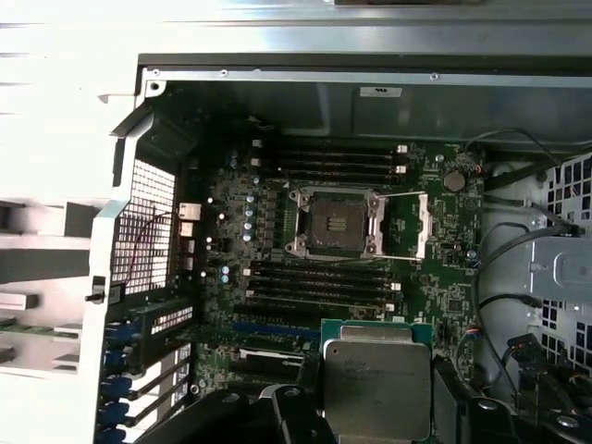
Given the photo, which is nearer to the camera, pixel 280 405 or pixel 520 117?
pixel 280 405

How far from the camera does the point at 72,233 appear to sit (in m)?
0.402

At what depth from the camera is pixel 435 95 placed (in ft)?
0.889

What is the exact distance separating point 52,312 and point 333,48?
1.452 feet

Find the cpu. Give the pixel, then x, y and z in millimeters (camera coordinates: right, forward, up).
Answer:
(377, 383), at (33, 146, -62)

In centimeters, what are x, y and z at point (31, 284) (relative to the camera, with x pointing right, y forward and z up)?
(-31.6, 43.6, -6.7)

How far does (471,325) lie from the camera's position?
1.160ft

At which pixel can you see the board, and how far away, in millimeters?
[436,278], 362 millimeters

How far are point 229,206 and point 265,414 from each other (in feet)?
1.002

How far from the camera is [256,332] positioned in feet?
1.201

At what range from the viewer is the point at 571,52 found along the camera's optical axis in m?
0.362

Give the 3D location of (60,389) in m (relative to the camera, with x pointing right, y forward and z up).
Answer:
(-0.270, 0.418, -0.186)

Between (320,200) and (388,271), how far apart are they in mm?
99

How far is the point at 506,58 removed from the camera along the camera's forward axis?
223 mm

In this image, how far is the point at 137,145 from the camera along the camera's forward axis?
0.903ft

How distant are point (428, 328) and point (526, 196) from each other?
28.9 centimetres

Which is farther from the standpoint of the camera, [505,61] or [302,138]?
[302,138]

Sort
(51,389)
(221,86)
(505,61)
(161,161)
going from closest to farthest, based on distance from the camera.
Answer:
(505,61) < (221,86) < (161,161) < (51,389)

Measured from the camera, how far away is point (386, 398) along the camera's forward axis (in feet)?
0.476
